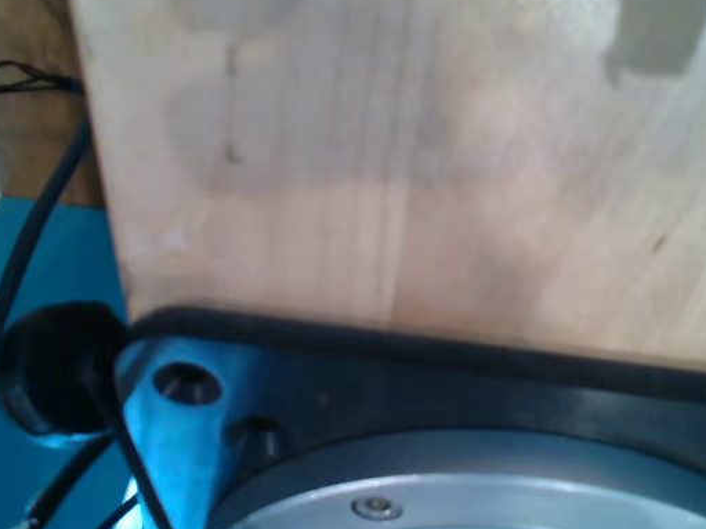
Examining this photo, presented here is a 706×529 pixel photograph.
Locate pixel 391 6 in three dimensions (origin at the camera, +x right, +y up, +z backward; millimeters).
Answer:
(4, 29, -94)

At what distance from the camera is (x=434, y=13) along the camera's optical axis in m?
0.094

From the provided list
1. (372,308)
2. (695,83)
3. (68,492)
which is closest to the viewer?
(695,83)

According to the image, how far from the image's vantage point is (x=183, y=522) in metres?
0.164

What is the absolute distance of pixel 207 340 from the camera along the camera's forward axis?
13.0 centimetres

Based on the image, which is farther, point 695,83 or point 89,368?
point 89,368

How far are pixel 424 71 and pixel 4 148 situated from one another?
4.235ft

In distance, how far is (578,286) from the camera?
122 millimetres

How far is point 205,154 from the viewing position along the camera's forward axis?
4.35 inches

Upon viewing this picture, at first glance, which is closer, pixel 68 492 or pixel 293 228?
pixel 293 228

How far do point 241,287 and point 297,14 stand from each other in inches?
1.86

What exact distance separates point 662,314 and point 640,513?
0.111 feet

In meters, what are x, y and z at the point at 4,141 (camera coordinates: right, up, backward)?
(-0.522, 0.184, -1.256)

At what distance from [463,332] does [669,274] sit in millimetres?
31

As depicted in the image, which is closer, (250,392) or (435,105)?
(435,105)

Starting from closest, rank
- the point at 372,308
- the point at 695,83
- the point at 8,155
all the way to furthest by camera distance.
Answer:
the point at 695,83 < the point at 372,308 < the point at 8,155

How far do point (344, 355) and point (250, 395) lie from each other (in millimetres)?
19

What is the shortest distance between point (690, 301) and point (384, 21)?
0.201ft

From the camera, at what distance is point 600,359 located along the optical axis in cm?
13.2

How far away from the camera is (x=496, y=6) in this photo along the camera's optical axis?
0.304 ft

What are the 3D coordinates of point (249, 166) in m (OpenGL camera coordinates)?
(-0.014, 0.013, -0.111)

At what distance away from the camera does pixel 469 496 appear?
136 millimetres

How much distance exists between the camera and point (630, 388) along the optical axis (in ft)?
0.428
